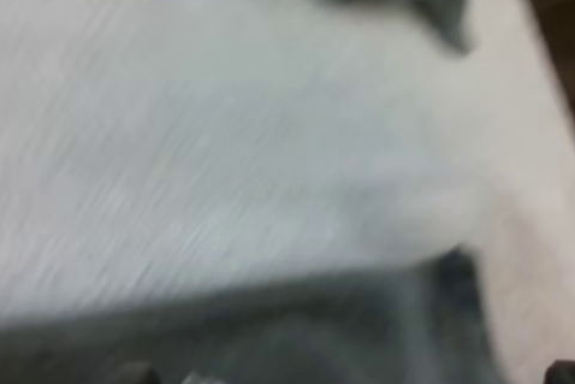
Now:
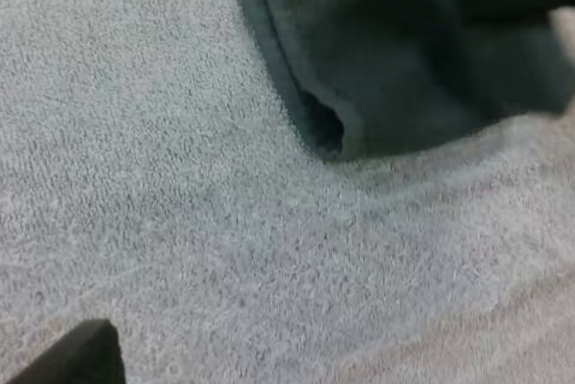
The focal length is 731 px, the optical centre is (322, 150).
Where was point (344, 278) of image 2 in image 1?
out of view
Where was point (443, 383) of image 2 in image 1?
out of view
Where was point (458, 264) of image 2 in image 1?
out of view
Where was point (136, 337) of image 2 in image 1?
out of view
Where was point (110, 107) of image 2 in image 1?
out of view
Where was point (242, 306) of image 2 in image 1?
out of view
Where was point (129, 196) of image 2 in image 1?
out of view
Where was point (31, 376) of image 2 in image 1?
on the gripper
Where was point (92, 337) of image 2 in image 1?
on the gripper
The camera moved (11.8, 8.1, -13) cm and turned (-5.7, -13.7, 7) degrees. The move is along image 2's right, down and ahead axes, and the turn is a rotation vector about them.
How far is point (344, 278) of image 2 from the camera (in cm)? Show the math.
In image 1: out of view, so can't triangulate
Estimated depth ≈ 34.1 cm
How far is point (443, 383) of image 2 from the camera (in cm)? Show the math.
In image 1: out of view, so can't triangulate
Estimated depth ≈ 34.6 cm
